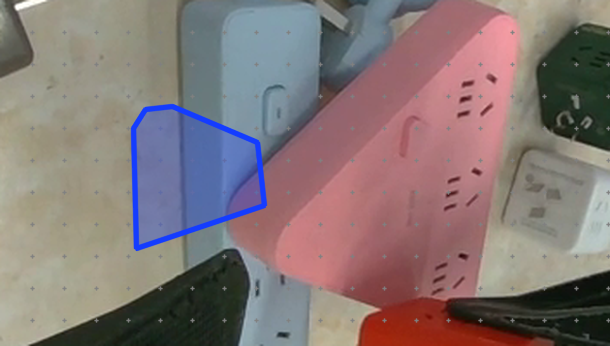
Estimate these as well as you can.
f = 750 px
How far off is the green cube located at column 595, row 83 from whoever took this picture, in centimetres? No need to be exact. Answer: 42
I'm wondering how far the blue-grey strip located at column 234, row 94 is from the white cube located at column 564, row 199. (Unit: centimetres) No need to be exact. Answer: 26
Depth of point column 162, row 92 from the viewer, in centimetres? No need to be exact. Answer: 28
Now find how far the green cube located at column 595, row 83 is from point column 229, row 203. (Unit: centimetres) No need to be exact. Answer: 25
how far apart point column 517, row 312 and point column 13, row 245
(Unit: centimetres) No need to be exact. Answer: 17
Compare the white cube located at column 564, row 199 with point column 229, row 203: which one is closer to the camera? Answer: point column 229, row 203
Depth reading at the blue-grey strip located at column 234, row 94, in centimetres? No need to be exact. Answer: 27
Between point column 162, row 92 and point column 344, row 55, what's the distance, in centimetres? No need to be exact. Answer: 7
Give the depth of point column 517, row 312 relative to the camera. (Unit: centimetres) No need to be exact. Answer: 26
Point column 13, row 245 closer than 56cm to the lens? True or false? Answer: True
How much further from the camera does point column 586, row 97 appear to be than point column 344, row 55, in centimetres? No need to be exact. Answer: 14
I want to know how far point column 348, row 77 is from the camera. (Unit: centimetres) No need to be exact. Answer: 30
